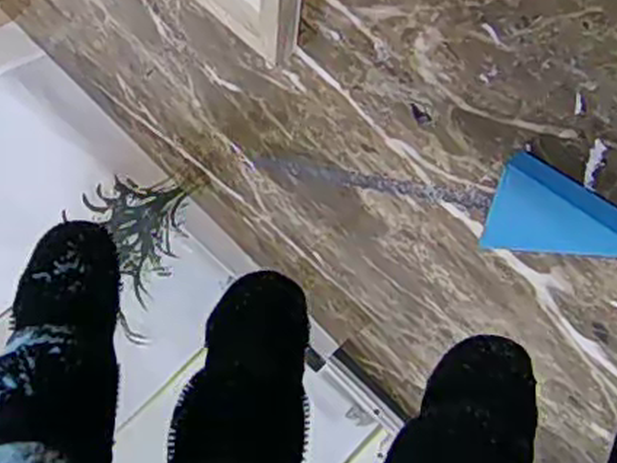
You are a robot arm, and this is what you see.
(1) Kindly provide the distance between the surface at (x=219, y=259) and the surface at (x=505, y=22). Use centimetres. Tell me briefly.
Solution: Somewhere around 33.9 centimeters.
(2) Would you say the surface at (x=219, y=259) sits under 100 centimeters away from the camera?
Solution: Yes
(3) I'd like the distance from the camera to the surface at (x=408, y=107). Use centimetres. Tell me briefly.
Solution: I'd say 28.3 centimeters.
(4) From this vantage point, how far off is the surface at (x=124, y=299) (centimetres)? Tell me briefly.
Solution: Around 52.8 centimeters.
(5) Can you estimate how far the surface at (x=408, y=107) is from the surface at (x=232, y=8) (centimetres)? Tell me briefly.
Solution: Around 7.9 centimeters, point to point.
